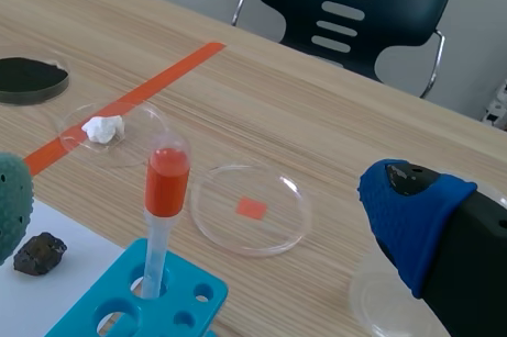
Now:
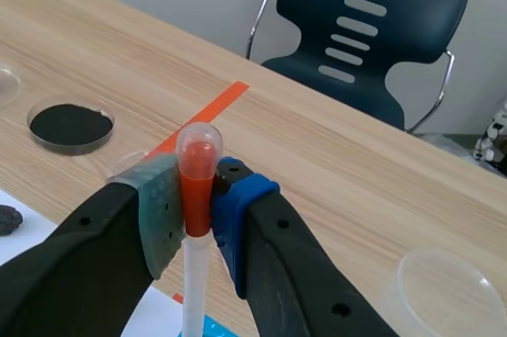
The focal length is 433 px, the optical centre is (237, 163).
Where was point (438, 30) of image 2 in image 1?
[426, 10]
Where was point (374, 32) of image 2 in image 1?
[361, 16]
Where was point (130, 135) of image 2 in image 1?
[89, 88]
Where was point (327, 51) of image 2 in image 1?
[313, 39]
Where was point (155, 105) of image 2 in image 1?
[120, 61]
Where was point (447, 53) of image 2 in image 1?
[437, 32]
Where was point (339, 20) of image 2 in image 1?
[324, 5]
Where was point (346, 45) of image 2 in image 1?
[333, 32]
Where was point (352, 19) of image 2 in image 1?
[337, 3]
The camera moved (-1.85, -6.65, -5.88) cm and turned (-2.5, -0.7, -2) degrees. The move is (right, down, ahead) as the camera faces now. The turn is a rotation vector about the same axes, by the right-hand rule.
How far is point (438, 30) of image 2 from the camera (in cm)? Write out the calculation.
Match in image 1: (426, 10)
Lens distortion: small
Without the rotation = (426, 10) rotated by (2.5, 0.7, 2) degrees = (441, -6)
Disparity in y = -6 - 30 = -36 px
Pixels from centre = -6 - 163 = -169 px
Depth = (focal length × move down - pixels from centre × move ahead) / disparity = (433 × (-6.65) - (-169) × (-5.88)) / (-36) = (-2879.45 - 993.72) / (-36) = -3873.17 / (-36) = 107.6 cm
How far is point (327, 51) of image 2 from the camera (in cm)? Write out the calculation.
Match in image 1: (313, 39)
Lens distortion: small
Without the rotation = (313, 39) rotated by (2.5, 0.7, 2) degrees = (324, 21)
Disparity in y = 21 - 51 = -30 px
Pixels from centre = 21 - 163 = -142 px
Depth = (focal length × move down - pixels from centre × move ahead) / disparity = (433 × (-6.65) - (-142) × (-5.88)) / (-30) = (-2879.45 - 834.96) / (-30) = -3714.41 / (-30) = 123.8 cm
